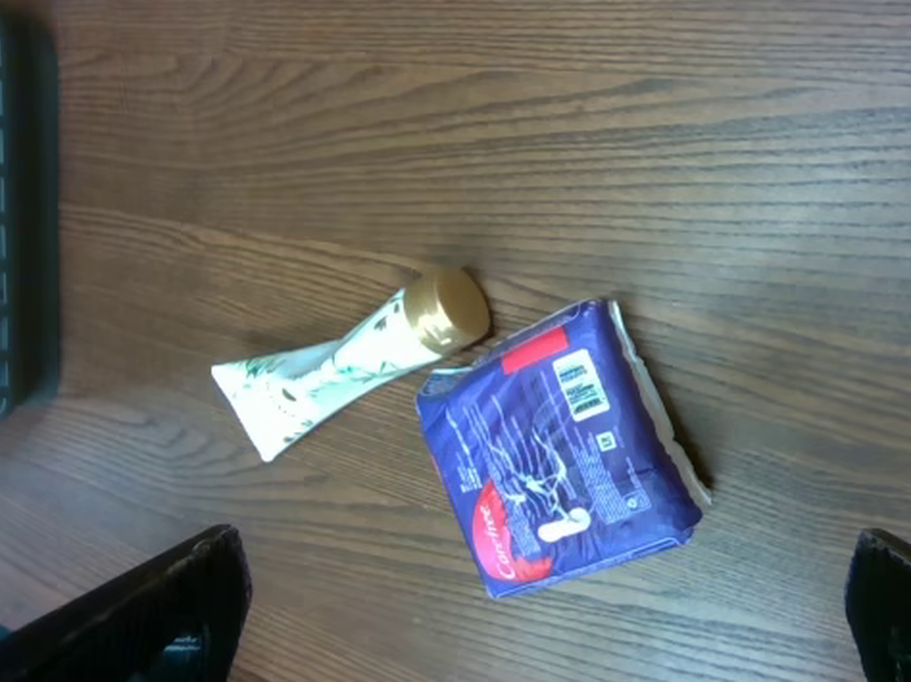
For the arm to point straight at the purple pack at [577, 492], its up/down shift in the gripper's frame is 13 cm down.
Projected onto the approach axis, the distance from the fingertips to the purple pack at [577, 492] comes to 18 cm.
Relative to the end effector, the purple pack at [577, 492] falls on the right.
